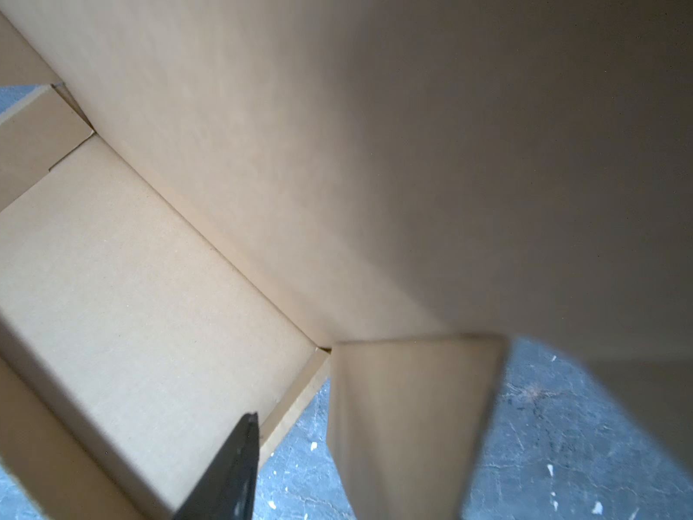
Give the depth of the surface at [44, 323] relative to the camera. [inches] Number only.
7.4
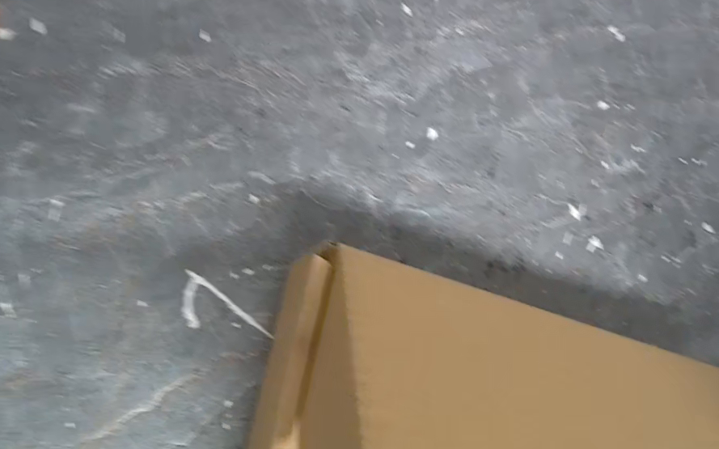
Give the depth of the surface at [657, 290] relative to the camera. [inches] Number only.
14.7
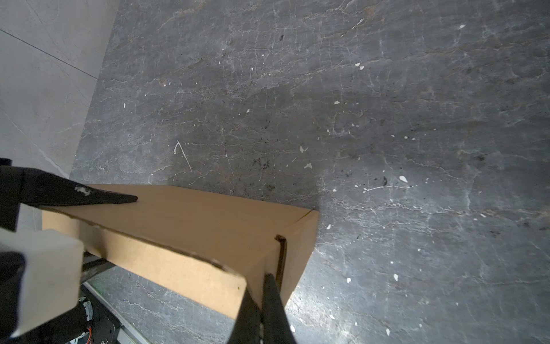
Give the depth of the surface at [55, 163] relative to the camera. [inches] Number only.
20.8
